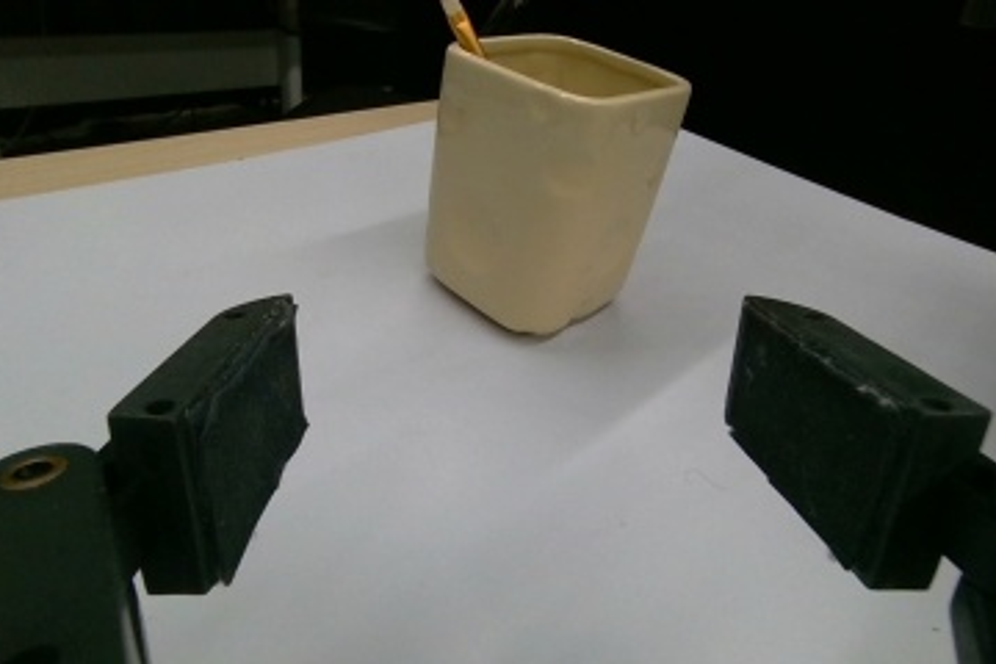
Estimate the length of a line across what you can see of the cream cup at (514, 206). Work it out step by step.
Physical span: about 13.5 cm
Edges: (481, 310), (568, 39)
Apparent span = sqrt((568 - 481)^2 + (310 - 39)^2) = 285 px
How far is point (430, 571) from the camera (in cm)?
18.3
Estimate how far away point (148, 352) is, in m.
0.239
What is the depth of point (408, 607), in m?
0.174
